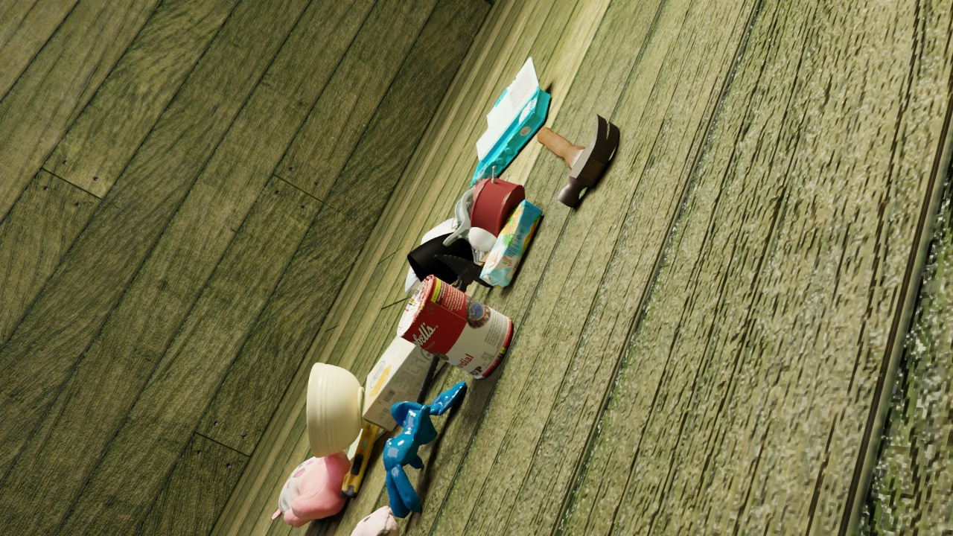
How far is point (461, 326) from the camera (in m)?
0.801
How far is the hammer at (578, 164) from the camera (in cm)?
97.6
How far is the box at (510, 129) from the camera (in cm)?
134.9
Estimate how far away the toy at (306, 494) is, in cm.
117.4
